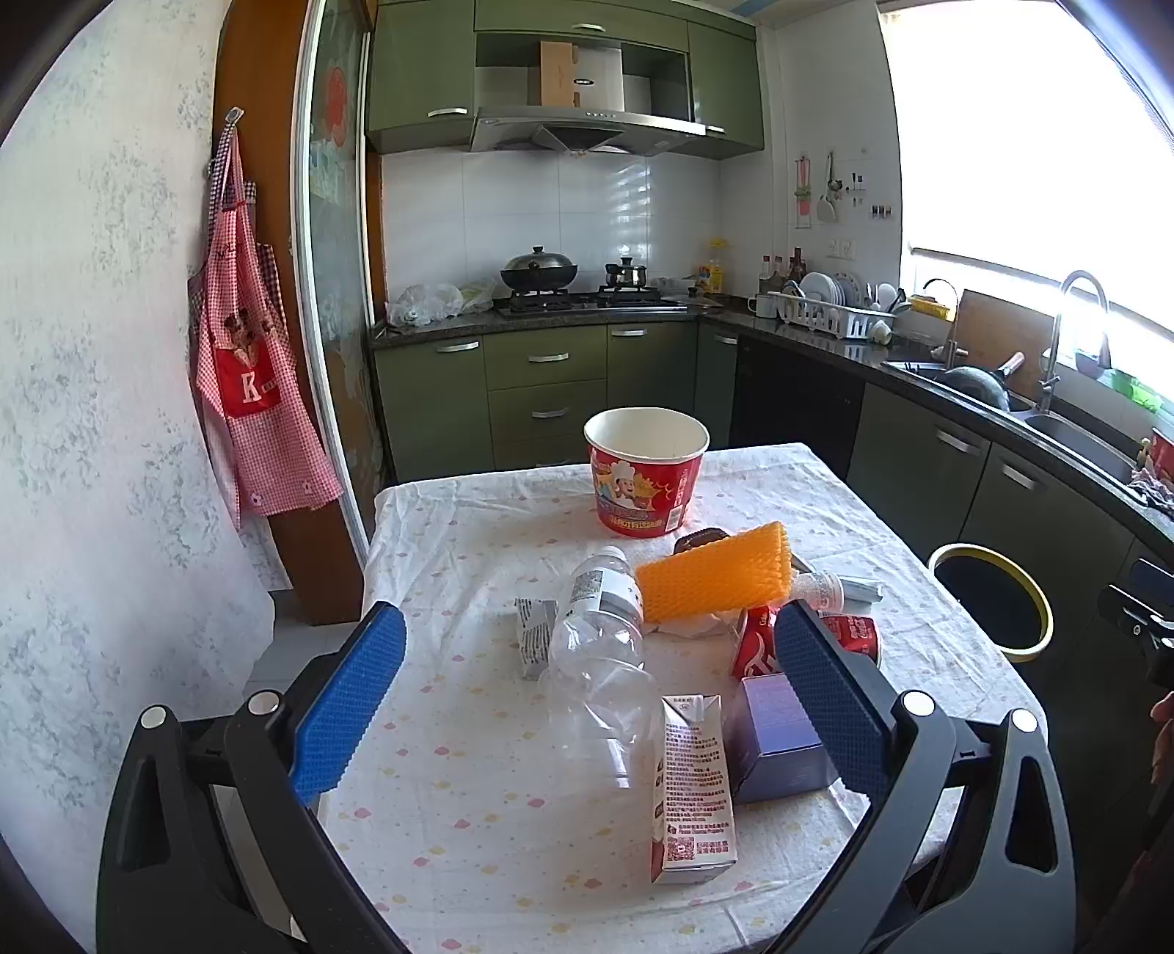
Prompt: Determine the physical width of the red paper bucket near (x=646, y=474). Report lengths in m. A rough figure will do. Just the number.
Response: 0.11

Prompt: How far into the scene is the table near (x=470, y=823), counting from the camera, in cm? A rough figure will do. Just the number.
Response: 22

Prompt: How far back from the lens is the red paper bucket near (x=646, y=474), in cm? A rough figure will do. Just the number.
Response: 44

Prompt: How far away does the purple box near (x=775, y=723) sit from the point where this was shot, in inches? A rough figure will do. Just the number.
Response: 8

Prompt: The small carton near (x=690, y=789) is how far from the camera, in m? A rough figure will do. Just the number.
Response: 0.20

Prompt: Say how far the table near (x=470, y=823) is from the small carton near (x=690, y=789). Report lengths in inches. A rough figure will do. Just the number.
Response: 5

